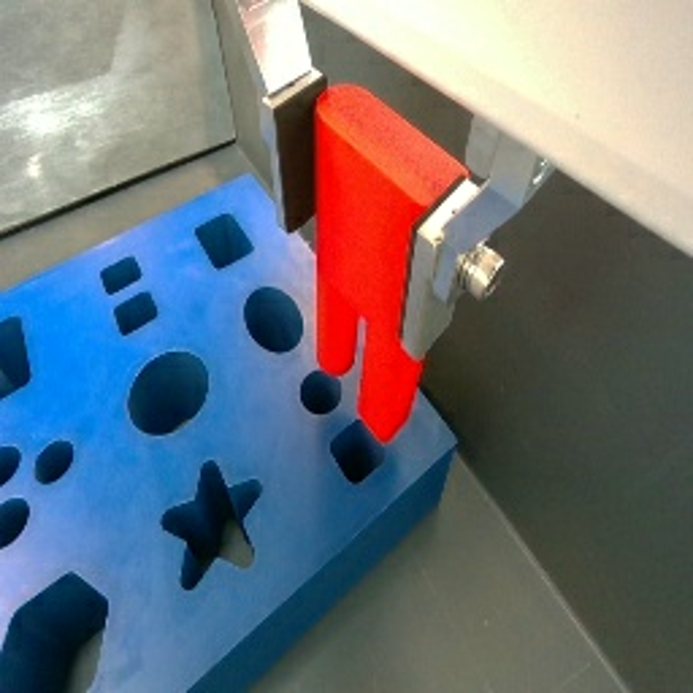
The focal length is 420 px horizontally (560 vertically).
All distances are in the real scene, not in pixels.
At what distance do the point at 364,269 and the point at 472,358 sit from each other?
129 millimetres

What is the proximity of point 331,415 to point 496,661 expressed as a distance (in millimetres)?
122

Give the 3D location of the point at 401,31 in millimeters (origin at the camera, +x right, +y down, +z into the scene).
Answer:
(13, -47, 83)

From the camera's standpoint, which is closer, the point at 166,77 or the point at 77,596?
the point at 77,596

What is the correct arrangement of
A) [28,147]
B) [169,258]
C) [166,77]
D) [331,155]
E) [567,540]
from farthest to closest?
[166,77], [28,147], [169,258], [567,540], [331,155]

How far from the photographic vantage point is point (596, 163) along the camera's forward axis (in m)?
0.066

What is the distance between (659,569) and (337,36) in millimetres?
295

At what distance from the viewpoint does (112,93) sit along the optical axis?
0.410m

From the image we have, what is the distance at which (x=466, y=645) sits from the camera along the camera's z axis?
21.0 cm

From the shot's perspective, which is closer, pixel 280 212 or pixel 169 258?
pixel 280 212

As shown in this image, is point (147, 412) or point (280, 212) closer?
point (280, 212)

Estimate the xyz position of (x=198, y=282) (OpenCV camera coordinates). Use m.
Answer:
(-0.090, -0.031, 0.271)

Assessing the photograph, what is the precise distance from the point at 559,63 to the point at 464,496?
213 millimetres

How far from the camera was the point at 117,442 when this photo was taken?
21.3 centimetres

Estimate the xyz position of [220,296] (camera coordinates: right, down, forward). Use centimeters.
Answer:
(-7.4, -2.4, 26.5)

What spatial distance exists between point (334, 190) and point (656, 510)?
16.8 cm

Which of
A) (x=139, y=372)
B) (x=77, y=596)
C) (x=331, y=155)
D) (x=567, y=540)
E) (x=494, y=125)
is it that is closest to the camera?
(x=494, y=125)

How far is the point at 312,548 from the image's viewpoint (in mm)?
185

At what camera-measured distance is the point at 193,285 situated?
0.888 ft

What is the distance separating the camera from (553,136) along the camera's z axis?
0.228 ft

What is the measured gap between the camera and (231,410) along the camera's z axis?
222 millimetres

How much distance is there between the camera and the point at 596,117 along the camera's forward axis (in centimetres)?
6.4
